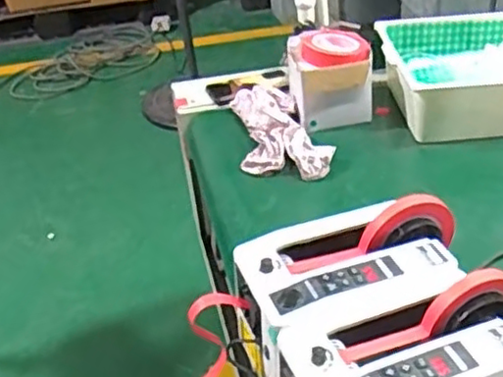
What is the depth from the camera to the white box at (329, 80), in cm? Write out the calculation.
Edge pixels: (327, 28), (327, 129)
Physical size across the line of sight ≈ 17.9 cm
Apparent size = 129 − 28 = 101 px
Focal length ≈ 680 px
Distance from the camera = focal length × physical size / apparent size = 680 × 17.9 / 101 = 120.5 cm
